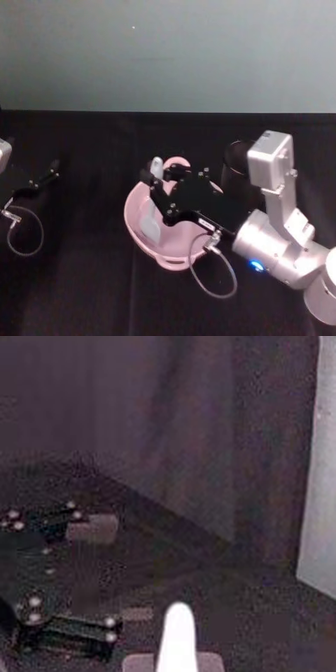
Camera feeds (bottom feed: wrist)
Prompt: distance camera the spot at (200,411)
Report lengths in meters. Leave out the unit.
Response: 0.940

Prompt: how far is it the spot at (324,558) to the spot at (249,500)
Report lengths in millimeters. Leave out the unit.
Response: 141

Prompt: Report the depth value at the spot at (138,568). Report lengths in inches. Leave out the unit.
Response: 25.5

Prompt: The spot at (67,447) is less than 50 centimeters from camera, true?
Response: no

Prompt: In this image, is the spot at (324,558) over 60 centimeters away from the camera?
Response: yes

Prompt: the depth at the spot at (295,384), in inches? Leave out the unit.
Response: 35.7

